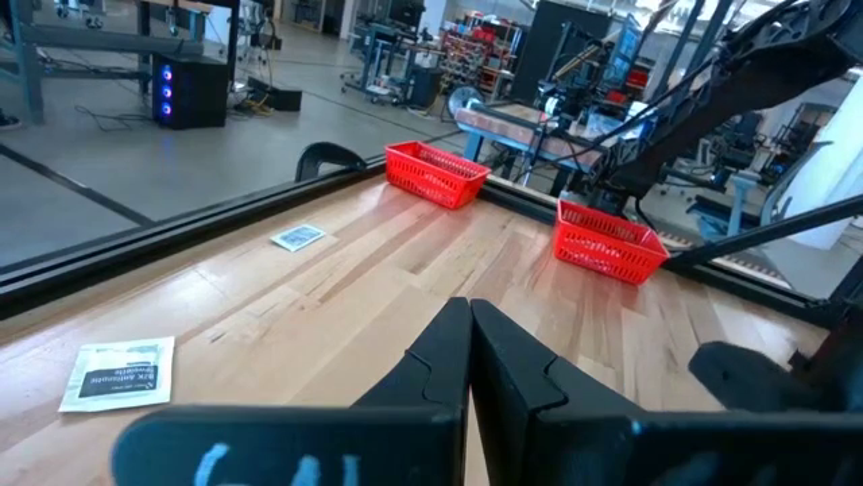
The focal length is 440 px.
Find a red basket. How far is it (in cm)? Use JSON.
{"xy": [426, 170], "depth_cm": 66.9}
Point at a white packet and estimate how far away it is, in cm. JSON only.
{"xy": [122, 371], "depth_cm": 26.9}
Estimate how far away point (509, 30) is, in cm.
378.1
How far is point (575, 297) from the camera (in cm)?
52.4
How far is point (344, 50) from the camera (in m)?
4.979
